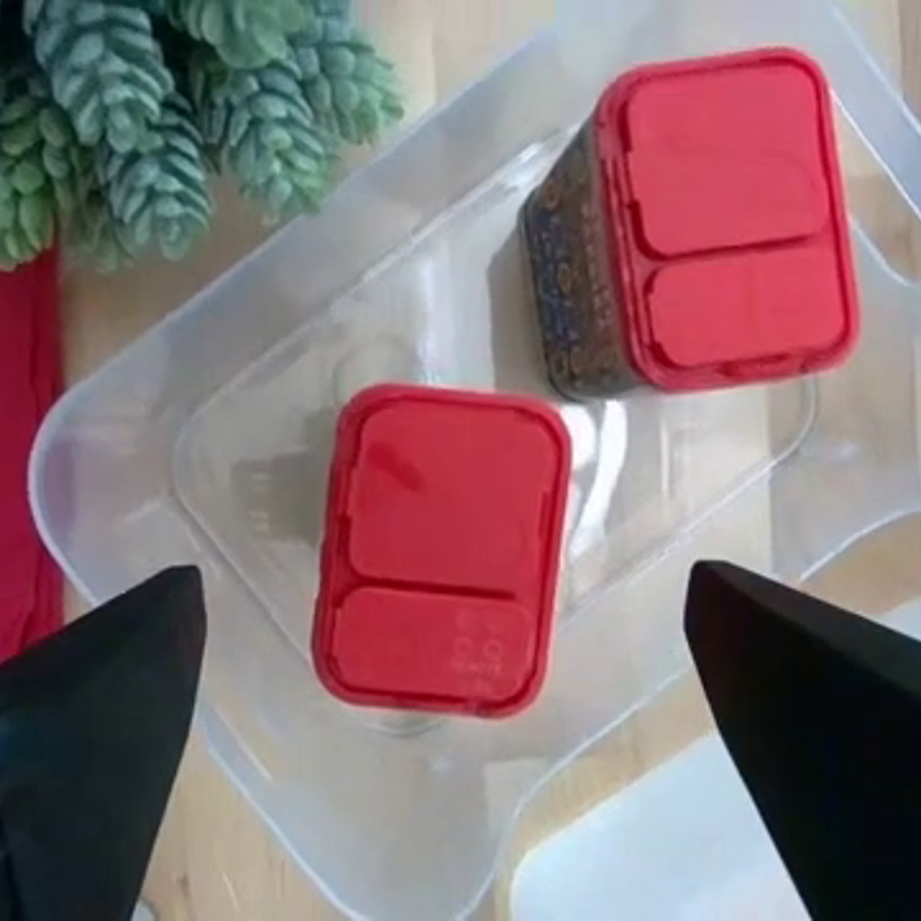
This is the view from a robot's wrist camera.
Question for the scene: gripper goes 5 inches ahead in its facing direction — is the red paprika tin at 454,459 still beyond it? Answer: No
